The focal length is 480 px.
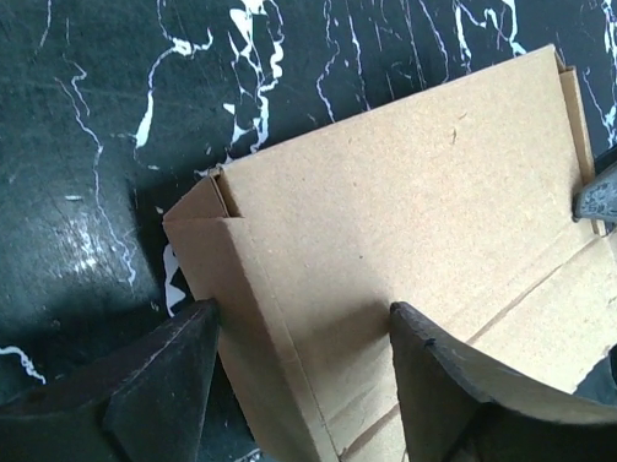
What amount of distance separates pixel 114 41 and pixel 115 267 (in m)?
0.072

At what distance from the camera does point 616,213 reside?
211 millimetres

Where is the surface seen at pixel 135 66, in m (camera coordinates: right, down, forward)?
(-0.056, -0.053, 0.157)

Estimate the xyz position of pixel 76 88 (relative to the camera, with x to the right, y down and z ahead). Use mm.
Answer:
(-71, -43, 146)

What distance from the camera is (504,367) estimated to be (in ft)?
0.305

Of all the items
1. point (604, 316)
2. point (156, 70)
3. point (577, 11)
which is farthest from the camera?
point (577, 11)

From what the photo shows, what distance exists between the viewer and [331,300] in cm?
13.7

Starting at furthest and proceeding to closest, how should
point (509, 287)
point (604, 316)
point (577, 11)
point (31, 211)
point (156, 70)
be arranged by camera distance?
point (577, 11) → point (604, 316) → point (509, 287) → point (156, 70) → point (31, 211)

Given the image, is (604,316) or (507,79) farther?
(604,316)

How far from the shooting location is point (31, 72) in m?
0.140

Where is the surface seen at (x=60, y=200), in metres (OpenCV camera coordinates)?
(-0.074, -0.009, 0.142)

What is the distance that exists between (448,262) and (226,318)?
0.078 m

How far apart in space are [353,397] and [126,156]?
0.340 feet

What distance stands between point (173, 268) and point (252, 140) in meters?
0.056

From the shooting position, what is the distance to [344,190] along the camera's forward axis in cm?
14.0

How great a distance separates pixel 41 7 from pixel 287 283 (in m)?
0.109

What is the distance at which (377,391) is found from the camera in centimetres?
14.5

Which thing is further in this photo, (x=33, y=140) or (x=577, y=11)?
(x=577, y=11)

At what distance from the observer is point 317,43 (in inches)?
7.84

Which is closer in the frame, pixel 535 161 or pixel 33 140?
pixel 33 140

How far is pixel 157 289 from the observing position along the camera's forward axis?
0.157 meters

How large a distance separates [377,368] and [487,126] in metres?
0.100

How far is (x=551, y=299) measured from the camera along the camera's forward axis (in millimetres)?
199
